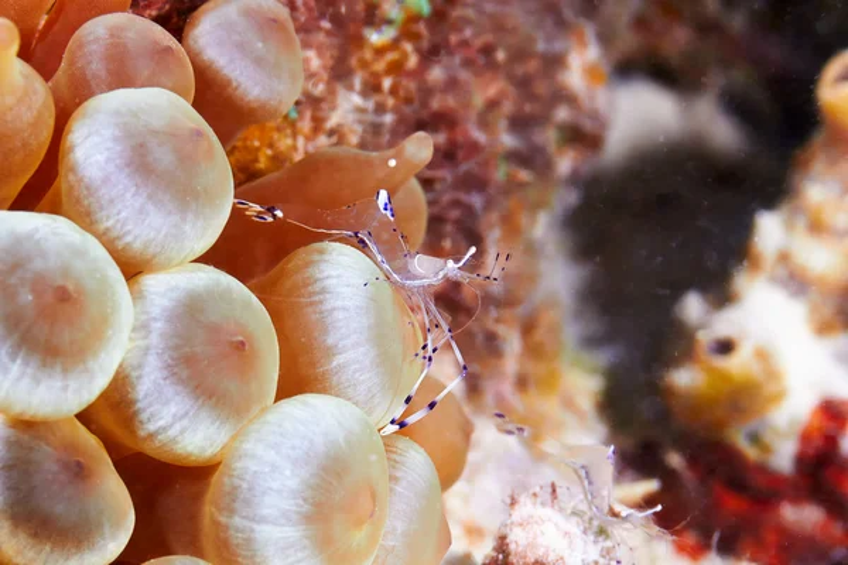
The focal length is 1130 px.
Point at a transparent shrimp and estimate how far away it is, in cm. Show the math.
Location: (396, 271)
Edge pixels: (246, 201), (467, 373)
Size in pixels = √((467 - 246)² + (373 - 201)²) = 280 px
Physical size ≈ 2.6 cm
Depth = focal length · physical size / size in pixels = 1130 · 2.6 / 280 = 10.5 cm
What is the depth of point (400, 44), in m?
0.134
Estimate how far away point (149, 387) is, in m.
0.081
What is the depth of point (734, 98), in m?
0.130
